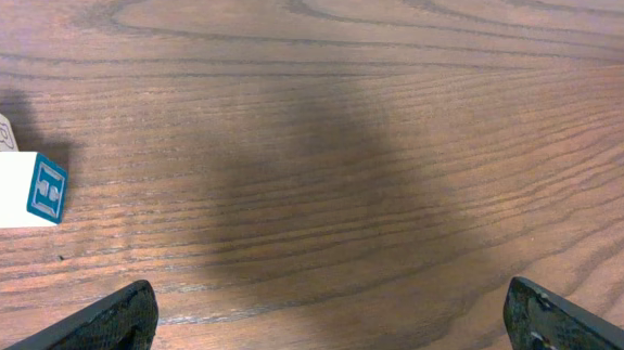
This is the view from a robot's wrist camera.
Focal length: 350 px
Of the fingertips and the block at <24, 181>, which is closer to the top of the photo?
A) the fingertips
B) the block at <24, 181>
B) the block at <24, 181>
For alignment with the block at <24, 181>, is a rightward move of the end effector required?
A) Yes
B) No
B) No
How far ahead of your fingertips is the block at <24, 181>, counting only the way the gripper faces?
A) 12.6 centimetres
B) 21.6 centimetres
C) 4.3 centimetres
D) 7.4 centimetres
D) 7.4 centimetres
